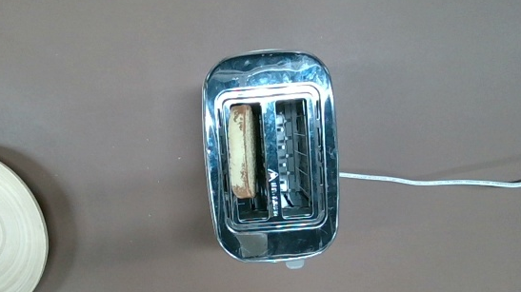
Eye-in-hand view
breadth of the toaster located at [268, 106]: 15.3 cm.
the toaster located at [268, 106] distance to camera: 41.8 cm.
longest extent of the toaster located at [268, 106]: 24.6 cm.
